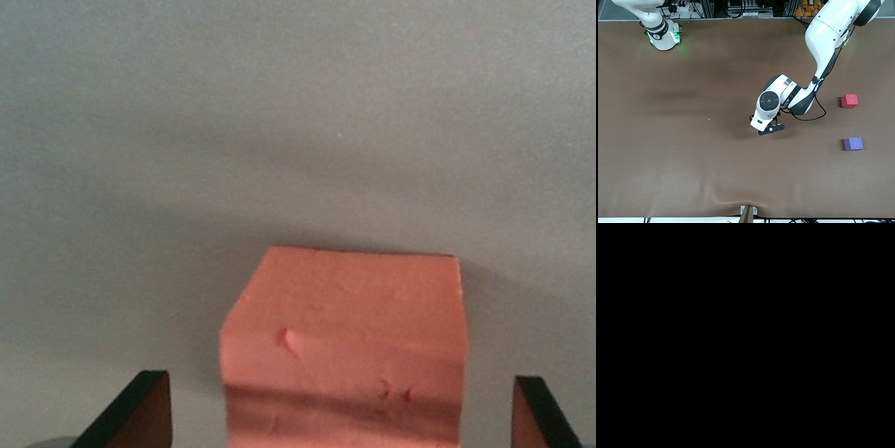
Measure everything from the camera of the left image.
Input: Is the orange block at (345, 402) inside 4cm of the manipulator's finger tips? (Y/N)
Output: Y
